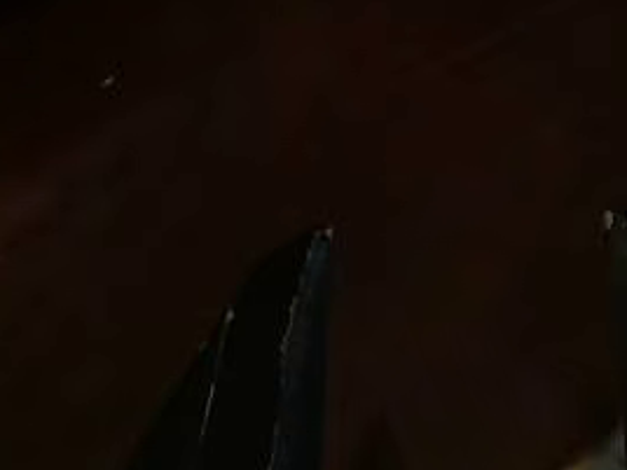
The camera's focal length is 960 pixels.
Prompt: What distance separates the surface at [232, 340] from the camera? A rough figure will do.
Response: 3 inches

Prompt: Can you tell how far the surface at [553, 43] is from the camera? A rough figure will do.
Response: 8 inches

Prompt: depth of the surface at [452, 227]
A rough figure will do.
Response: 6 inches

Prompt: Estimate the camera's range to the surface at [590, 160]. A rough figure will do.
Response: 7 inches

